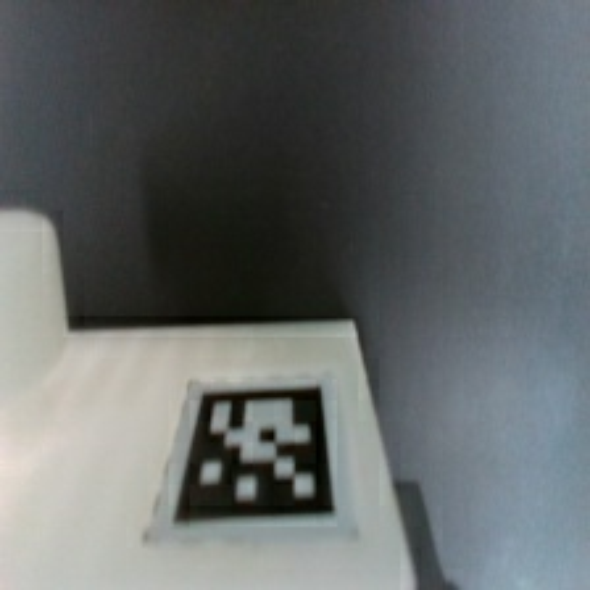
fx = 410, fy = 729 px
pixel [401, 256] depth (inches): 3
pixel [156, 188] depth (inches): 3
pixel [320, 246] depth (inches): 3
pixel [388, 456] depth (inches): 4
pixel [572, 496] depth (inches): 4
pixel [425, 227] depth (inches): 3
